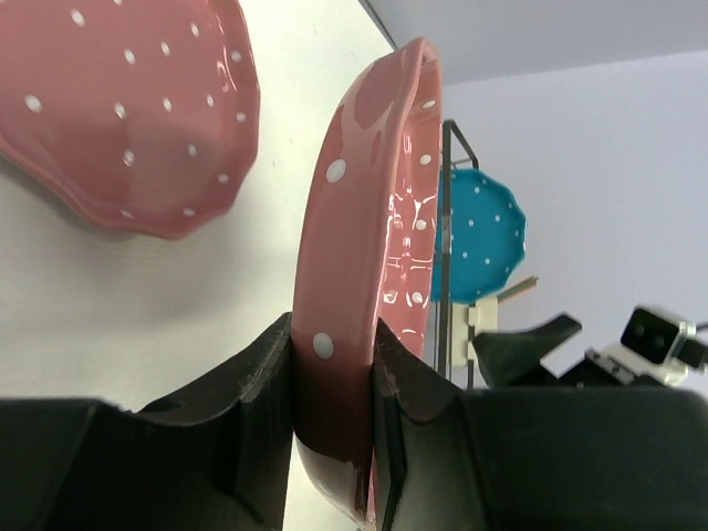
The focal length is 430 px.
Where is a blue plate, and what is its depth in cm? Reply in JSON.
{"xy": [488, 216], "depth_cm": 61.6}
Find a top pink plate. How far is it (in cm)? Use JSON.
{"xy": [131, 96], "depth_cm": 23.2}
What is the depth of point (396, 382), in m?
0.087
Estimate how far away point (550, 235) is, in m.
0.809
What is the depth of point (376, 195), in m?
0.104
